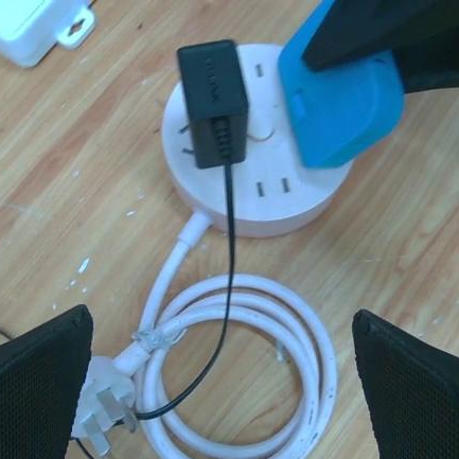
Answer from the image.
how far left or right do the fingers have to go to be in line with the blue plug at (343, 100)
A: 50 millimetres left B: 50 millimetres right
B: 50 millimetres right
Approach-axis distance from fingertips to the blue plug at (343, 100), please.
A: 50 millimetres B: 178 millimetres C: 94 millimetres D: 335 millimetres
C: 94 millimetres
